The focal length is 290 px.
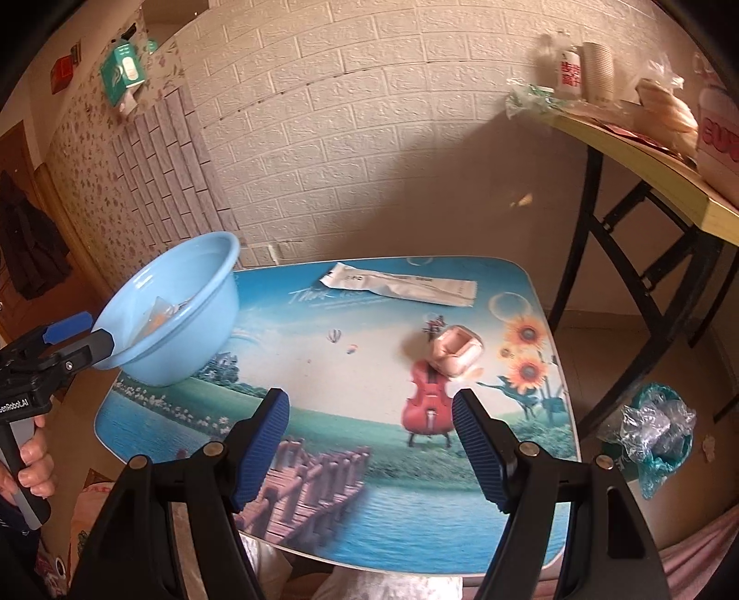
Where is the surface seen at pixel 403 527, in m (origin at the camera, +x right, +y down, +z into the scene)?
(0.022, 0.143, 0.152)

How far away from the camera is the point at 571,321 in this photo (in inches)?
33.29

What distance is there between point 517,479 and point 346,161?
765 mm

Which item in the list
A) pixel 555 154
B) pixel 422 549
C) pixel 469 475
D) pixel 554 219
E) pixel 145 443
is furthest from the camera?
pixel 554 219

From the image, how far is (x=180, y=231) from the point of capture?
96.0 cm

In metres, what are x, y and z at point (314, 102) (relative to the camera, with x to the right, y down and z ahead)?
(-0.140, -0.541, 0.553)

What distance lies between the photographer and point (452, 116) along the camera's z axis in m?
0.52

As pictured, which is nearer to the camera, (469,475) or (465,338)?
(469,475)

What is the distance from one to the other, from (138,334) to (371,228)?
2.176ft

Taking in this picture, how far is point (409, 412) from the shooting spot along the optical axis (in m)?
0.22

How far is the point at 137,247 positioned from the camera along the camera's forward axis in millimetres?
1093

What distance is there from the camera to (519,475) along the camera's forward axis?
0.209 ft

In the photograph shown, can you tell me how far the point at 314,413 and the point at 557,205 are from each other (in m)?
0.77

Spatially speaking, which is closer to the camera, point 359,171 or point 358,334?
point 358,334

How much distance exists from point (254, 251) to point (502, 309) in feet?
3.01

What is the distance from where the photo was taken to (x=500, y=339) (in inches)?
10.06

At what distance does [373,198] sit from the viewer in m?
0.73
